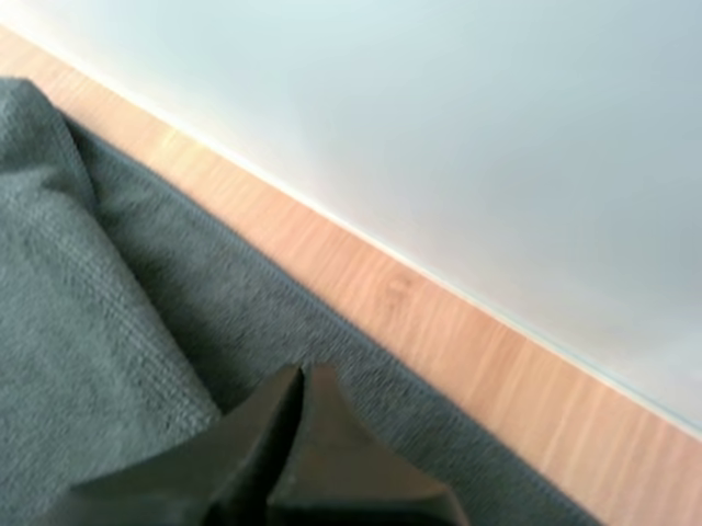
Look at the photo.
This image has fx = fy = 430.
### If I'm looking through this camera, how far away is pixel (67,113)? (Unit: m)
0.207 meters

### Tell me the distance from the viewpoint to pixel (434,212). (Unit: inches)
5.5 inches

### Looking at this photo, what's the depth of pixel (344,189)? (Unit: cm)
15.9 centimeters

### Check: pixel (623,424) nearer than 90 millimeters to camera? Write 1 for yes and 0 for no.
0

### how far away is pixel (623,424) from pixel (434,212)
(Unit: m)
0.092 meters

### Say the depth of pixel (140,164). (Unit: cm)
19.1 centimeters

